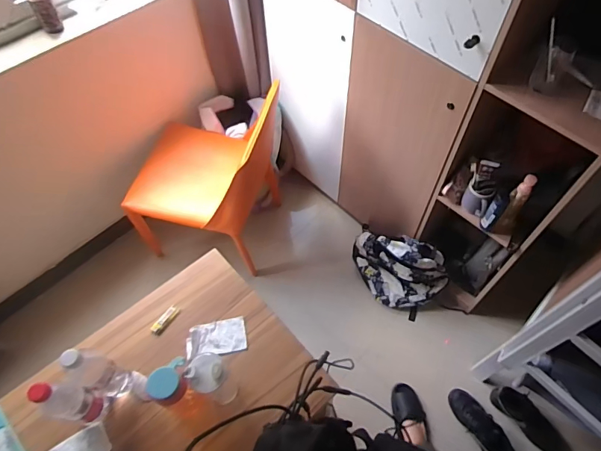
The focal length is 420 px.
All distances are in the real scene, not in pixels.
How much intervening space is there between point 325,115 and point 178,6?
726mm

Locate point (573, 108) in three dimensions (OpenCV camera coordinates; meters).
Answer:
(0.687, -0.294, 0.999)

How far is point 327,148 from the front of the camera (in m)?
1.988

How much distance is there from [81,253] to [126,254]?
0.641 feet

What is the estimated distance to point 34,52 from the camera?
1.445 metres

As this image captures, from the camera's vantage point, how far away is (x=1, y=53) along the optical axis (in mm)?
1406

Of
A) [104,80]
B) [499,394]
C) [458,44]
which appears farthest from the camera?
[104,80]

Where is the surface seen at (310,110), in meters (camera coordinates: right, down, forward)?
(0.052, -0.524, 1.894)

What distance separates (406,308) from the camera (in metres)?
1.838

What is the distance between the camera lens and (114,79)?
1.794 metres

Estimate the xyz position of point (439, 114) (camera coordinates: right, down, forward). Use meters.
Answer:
(0.421, -0.335, 1.228)

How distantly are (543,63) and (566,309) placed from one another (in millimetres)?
607

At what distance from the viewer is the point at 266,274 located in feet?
6.320

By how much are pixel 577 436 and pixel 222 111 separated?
6.400 ft

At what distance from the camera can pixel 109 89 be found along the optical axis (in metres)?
1.819

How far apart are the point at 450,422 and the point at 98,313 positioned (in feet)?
5.520

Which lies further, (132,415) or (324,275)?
(324,275)

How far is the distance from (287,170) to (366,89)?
809 millimetres

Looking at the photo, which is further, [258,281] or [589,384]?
[258,281]

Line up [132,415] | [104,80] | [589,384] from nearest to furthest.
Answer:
[132,415] → [589,384] → [104,80]

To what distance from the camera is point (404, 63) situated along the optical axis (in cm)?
120.3

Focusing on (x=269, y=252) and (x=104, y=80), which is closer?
(x=104, y=80)

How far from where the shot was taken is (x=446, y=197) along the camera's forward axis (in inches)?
57.21
